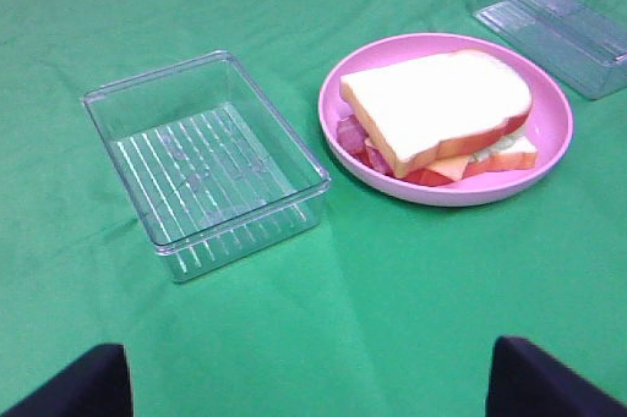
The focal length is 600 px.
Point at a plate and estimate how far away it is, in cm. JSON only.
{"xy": [550, 121], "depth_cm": 52.0}
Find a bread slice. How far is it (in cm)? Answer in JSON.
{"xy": [436, 107], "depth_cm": 49.4}
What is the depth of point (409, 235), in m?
0.460
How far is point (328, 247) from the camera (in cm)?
45.4
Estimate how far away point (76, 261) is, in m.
0.449
